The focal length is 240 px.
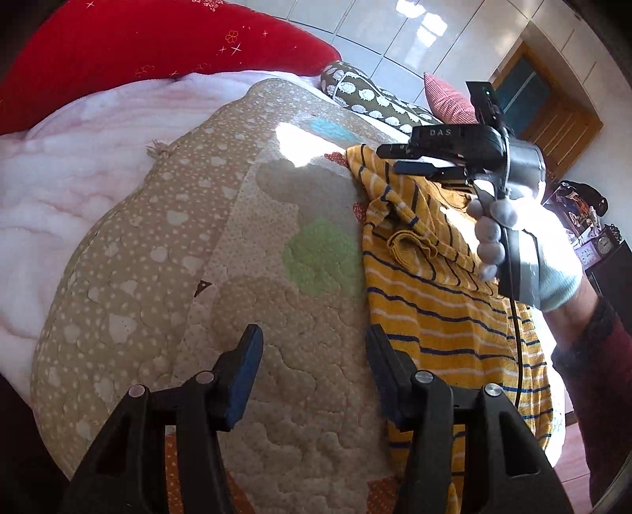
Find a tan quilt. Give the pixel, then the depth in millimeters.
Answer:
(166, 245), 147 millimeters

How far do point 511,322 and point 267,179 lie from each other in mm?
399

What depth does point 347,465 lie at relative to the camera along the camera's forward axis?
0.113 metres

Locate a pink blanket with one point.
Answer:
(59,190)

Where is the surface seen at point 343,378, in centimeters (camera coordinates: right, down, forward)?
(2.0, 7.5, 14.8)

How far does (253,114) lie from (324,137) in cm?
11.9

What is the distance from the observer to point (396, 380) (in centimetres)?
7.4

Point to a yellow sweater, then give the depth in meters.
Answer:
(454, 316), 0.223 meters

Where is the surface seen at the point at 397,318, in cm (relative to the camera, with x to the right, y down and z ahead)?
(6.7, 4.2, 18.5)

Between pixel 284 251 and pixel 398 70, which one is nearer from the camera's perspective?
pixel 284 251

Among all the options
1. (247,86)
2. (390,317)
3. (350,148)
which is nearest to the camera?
(390,317)

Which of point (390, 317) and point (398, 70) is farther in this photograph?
point (398, 70)

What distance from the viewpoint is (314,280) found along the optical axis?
0.190 meters

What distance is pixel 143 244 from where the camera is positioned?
139 millimetres

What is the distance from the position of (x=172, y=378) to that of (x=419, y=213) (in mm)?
286

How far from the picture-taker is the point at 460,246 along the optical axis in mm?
279

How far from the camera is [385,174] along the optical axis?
284 millimetres

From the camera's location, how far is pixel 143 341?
4.21 inches

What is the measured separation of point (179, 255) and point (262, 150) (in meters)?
0.176

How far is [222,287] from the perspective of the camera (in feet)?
0.491
